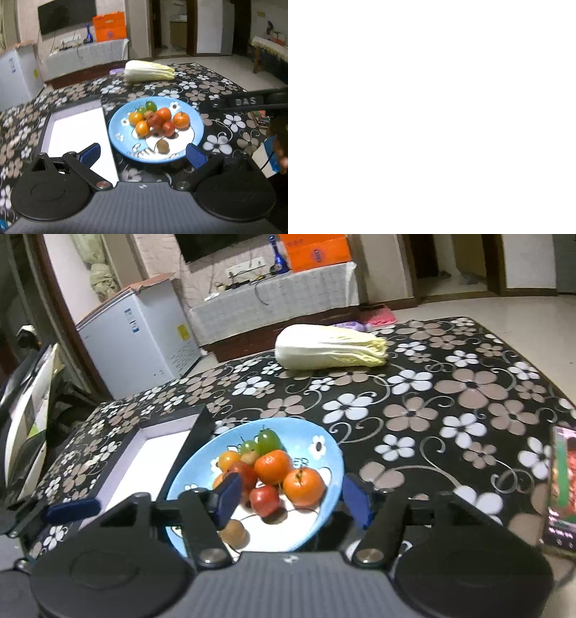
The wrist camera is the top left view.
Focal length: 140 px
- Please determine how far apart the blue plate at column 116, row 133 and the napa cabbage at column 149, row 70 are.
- 30.3 cm
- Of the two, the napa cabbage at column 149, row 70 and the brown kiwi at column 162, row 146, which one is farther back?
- the napa cabbage
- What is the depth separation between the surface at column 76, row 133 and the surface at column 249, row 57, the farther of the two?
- 249.4 cm
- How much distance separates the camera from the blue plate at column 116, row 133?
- 28.5 cm
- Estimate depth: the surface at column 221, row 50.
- 258.4 cm
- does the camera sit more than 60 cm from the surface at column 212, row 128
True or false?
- false
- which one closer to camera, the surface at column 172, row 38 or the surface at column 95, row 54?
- the surface at column 95, row 54
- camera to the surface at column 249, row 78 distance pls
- 168.5 cm
